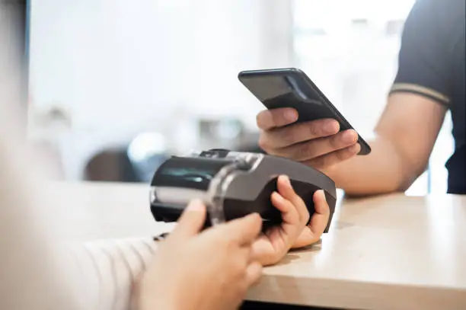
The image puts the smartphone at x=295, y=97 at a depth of 74 centimetres.
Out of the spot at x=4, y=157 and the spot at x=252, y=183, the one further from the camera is the spot at x=252, y=183.
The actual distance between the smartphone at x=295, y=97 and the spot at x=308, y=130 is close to 6 centimetres.
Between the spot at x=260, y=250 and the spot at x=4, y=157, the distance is 22 centimetres.
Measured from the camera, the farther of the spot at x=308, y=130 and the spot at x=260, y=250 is the spot at x=308, y=130.
